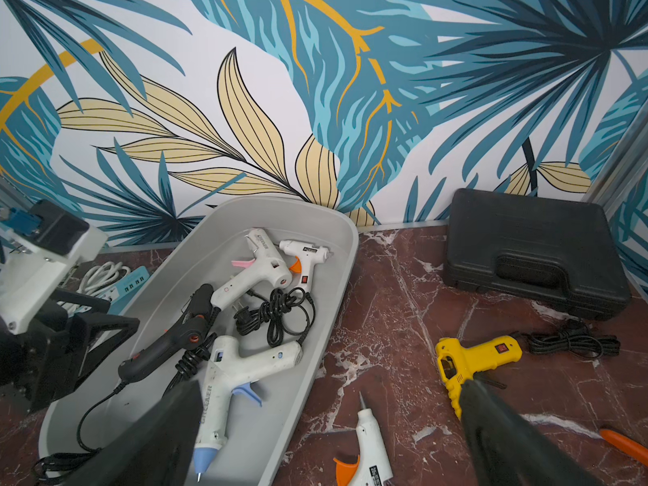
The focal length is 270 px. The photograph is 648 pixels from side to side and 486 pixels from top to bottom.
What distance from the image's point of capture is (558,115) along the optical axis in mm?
437

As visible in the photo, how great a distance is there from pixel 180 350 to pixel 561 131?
2.373ft

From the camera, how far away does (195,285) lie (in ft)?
1.797

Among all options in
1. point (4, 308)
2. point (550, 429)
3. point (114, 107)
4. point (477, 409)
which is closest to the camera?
point (477, 409)

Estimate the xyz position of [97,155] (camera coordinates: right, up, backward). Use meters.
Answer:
(-0.438, 0.158, -0.532)

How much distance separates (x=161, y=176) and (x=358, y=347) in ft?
1.617

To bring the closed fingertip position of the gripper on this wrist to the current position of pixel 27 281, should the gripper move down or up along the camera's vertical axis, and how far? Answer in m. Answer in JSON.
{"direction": "up", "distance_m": 0.020}

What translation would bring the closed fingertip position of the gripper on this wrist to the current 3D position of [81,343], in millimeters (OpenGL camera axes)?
(-216, -33, -149)

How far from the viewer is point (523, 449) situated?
6.6 cm

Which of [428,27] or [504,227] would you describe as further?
[504,227]

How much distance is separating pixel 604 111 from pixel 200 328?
2.351 ft

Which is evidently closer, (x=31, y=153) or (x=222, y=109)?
(x=222, y=109)

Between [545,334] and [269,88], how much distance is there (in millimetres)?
543

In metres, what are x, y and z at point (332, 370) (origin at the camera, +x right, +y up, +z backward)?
(0.013, -0.183, -0.425)

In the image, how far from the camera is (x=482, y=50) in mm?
382

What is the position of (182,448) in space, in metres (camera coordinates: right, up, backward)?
(-0.044, -0.060, -0.087)

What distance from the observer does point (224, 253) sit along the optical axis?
596mm

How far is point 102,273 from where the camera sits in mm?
603

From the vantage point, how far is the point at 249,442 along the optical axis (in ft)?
1.239

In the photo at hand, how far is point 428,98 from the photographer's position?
1.418 feet

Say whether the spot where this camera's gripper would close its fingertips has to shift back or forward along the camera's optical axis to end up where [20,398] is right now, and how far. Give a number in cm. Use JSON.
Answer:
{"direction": "forward", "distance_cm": 12.7}

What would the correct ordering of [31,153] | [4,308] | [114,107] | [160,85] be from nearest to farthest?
[4,308] → [160,85] → [114,107] → [31,153]

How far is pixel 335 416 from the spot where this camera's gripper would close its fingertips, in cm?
34.1

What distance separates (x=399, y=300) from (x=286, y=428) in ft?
0.865

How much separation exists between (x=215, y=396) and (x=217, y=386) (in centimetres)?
1.2

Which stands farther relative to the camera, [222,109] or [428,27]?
[222,109]

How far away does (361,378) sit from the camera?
0.411 m
